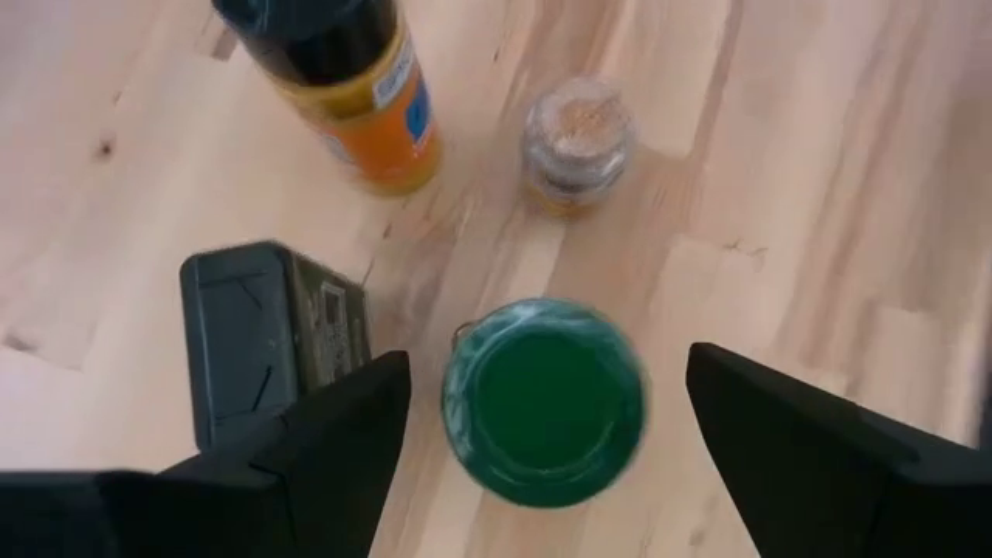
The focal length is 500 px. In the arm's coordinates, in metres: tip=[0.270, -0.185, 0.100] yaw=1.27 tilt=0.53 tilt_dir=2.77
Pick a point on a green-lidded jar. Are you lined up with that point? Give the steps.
Green-lidded jar: at (543, 405)
Where the gripper would land: (545, 372)
Gap right in the image ~ 0.000 m
Gap up in the image ~ -0.007 m
Image right, in the arm's axes = (cos(yaw), sin(yaw)) = (cos(1.27), sin(1.27)) = (0.296, 0.955)
Image up, in the arm's axes = (-sin(yaw), cos(yaw)) = (-0.955, 0.296)
Move = gap right * image right + gap up * image up = 0.000 * (0.296, 0.955) + (-0.007) * (-0.955, 0.296) = (0.007, -0.002) m
Target = tip + move = (0.270, -0.185) + (0.007, -0.002) = (0.277, -0.187) m
Distance to move = sqrt(0.007**2 + (-0.002)**2) = 0.007 m
Lined up (within 0.02 m)? 0.007 < 0.02, so yes
